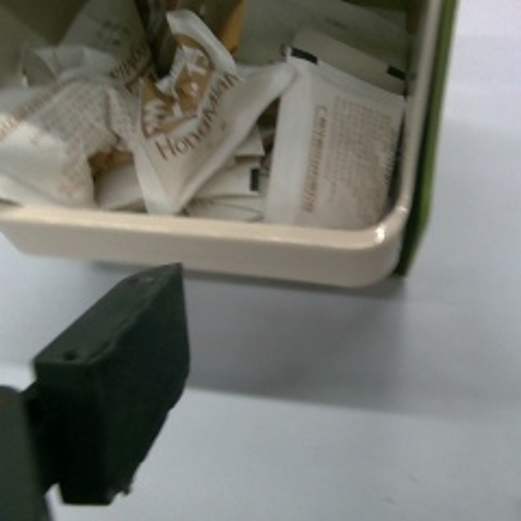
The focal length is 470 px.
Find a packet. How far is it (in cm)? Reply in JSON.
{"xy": [202, 105], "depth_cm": 14.5}
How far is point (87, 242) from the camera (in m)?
0.14
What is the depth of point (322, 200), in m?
0.14
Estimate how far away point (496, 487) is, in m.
0.14
